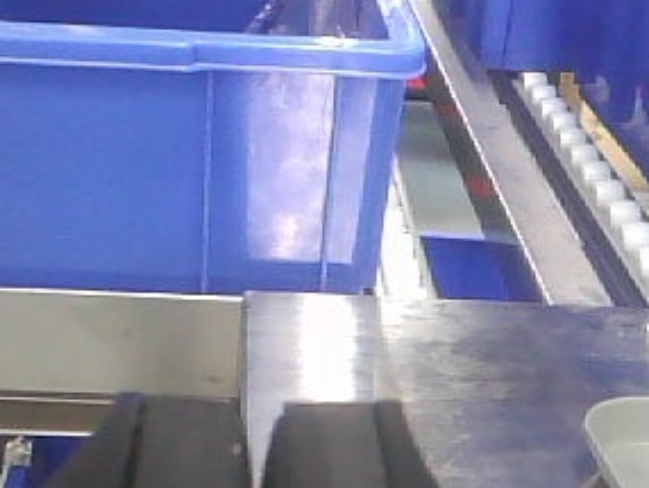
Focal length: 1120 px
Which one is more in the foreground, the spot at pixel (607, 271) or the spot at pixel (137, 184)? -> the spot at pixel (137, 184)
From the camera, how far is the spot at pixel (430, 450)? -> about 0.452 metres
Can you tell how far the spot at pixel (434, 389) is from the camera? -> about 0.498 metres
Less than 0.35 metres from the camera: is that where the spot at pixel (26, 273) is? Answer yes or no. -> no
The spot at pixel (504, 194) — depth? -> about 0.757 metres
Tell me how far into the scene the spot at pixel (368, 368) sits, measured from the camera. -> about 0.514 metres
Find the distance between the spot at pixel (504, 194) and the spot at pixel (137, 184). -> about 0.276 metres
